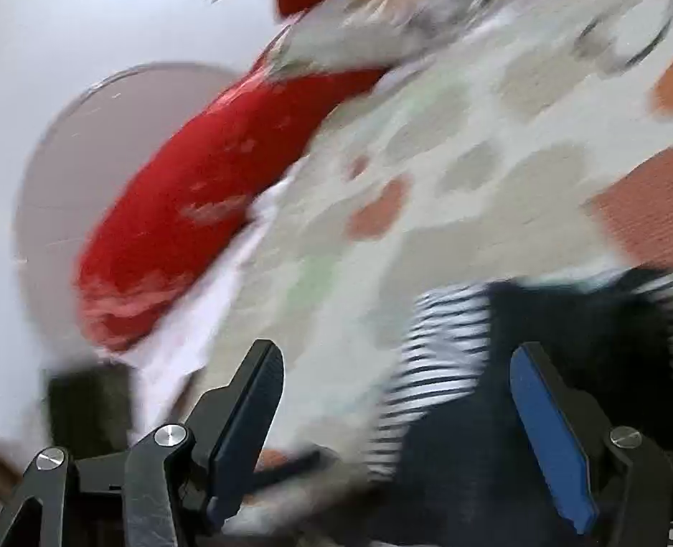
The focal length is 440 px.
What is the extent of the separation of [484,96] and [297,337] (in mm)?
317

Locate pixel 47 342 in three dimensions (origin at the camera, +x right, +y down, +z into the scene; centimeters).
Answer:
(-109.0, 28.1, 138.5)

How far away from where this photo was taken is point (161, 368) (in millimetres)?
778

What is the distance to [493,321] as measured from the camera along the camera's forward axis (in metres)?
0.18

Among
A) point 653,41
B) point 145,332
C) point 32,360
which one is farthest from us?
point 32,360

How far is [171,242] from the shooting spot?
892 millimetres

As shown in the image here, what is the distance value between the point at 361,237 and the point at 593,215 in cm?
25.8

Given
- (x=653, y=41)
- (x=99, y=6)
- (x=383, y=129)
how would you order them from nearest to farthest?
(x=653, y=41) → (x=383, y=129) → (x=99, y=6)

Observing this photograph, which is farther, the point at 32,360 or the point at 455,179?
the point at 32,360

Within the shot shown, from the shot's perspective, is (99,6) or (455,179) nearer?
(455,179)

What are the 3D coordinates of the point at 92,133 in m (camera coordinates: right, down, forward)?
(-1.030, -0.543, 1.558)

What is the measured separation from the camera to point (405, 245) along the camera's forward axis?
0.38 metres

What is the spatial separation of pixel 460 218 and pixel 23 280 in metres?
1.65

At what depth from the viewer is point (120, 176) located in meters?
1.61

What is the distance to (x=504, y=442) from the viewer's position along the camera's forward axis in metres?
0.15

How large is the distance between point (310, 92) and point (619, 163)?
26.35 inches

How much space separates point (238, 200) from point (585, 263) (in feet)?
2.45

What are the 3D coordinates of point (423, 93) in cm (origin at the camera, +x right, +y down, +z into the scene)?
(11.3, -23.9, 54.5)

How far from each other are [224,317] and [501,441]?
534 mm

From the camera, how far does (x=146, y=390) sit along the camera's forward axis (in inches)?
30.82

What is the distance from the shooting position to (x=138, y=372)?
0.92m

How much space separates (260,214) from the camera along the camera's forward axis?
0.86 m

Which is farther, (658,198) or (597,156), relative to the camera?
(597,156)
